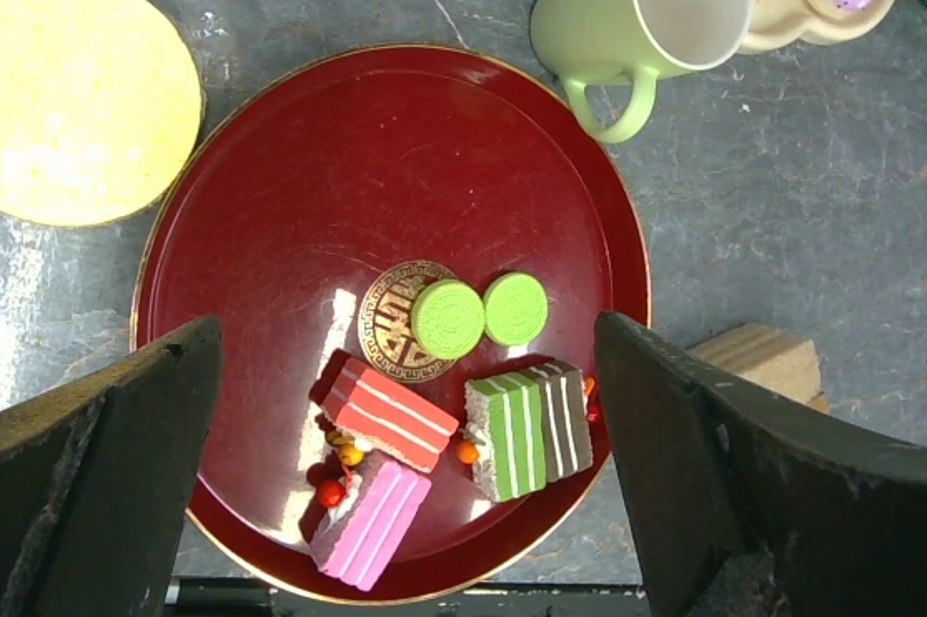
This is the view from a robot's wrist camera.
1. For this image, determine the depth of the table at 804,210. (Unit: cm) A rough figure will do. Digits only.
51
2. Give me the depth of the green slice at 530,429. (Unit: cm) A rough figure will do. Digits only.
37
3. How far away from the viewer does the yellow disc sit? (Unit: cm) A rough figure will do. Digits only.
26
4. What is the distance between the red tray at 255,177 and the yellow disc at 52,93, measured point to point? (Unit: cm) A rough figure will do. Digits only.
10
5. Calculate the distance from the table to the green mug at 654,2. (Unit: cm) A rough figure will do. Digits only.
24
6. how far away is the pink slice at 371,523 from the camera in this shot
(Unit: cm) A rough figure will do. Digits only.
34
